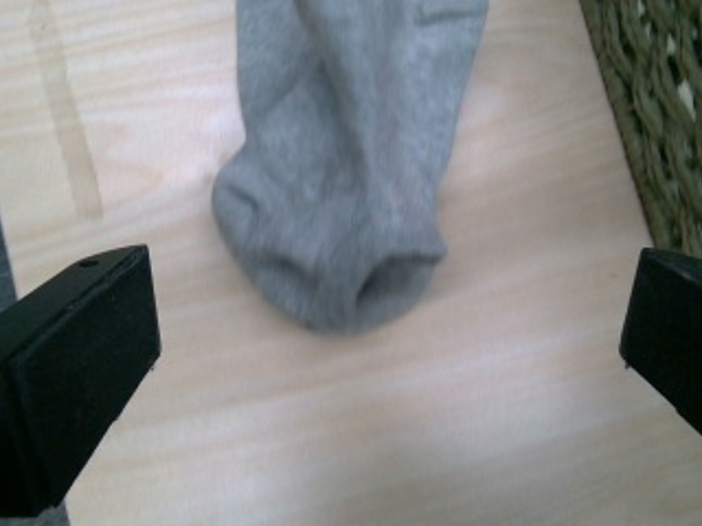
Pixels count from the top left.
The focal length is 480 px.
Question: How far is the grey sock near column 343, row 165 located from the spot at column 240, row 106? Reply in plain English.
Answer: ~0.047 metres

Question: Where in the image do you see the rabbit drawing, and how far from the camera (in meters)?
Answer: I don't see the rabbit drawing anywhere in the frame.

